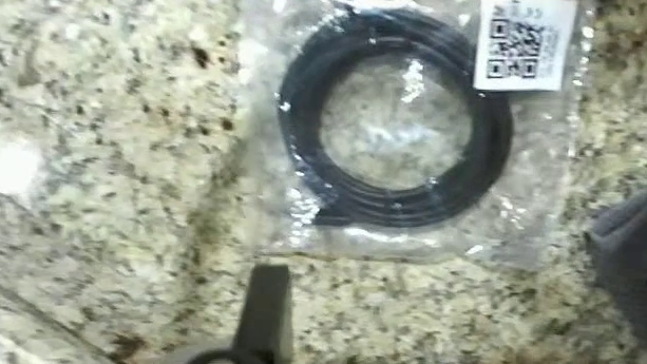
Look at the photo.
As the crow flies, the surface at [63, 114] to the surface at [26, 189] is 6.0 cm.
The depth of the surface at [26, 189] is 51.0 cm.
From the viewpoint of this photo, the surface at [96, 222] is 51.2 cm away.
